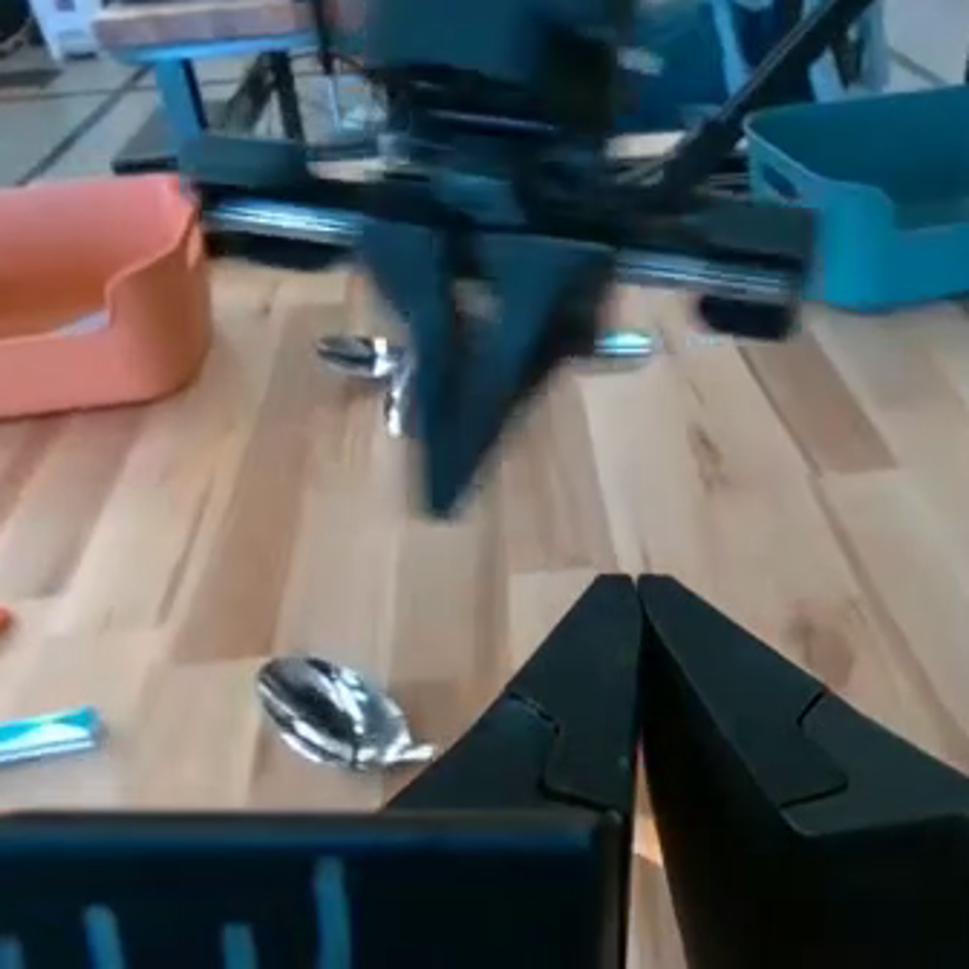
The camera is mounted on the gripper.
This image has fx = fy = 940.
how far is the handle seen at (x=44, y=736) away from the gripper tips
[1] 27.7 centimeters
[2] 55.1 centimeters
1

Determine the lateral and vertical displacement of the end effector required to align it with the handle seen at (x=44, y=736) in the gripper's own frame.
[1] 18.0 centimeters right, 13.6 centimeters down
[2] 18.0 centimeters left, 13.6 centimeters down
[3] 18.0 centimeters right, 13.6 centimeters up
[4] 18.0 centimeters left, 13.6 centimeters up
2

